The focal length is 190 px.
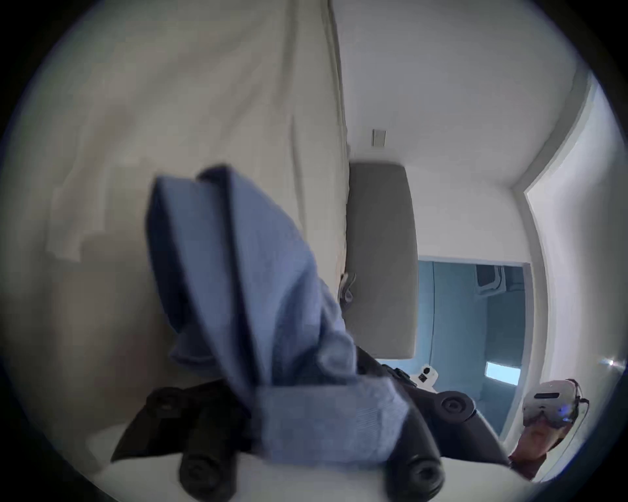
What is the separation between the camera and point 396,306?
1.028m

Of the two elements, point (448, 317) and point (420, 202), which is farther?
point (448, 317)

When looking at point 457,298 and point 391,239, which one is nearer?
point 391,239

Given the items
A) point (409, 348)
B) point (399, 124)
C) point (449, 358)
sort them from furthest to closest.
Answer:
point (449, 358) → point (399, 124) → point (409, 348)

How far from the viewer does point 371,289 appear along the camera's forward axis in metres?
1.097

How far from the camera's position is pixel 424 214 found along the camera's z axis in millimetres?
1284

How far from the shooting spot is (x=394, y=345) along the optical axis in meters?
0.947

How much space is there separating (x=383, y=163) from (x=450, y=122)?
698 millimetres

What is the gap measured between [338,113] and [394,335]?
46.28 inches

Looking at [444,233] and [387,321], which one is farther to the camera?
[444,233]

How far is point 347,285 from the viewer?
3.686 feet

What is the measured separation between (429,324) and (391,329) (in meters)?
2.424

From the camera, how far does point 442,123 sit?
3.068ft

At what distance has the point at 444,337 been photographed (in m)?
2.527

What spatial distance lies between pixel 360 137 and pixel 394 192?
0.519 meters

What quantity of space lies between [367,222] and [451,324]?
9.461ft

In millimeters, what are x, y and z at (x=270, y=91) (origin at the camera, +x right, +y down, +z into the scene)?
(-37, -132, 113)

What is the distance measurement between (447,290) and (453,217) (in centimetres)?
227.3

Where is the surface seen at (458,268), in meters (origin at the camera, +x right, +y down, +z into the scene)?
(2.769, 0.321, 2.879)

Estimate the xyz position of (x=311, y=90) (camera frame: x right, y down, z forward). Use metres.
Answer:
(-0.005, -0.262, 0.226)

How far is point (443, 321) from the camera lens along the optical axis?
2.636m

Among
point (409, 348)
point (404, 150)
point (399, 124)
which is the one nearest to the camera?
point (409, 348)

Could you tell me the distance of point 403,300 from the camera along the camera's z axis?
40.65 inches
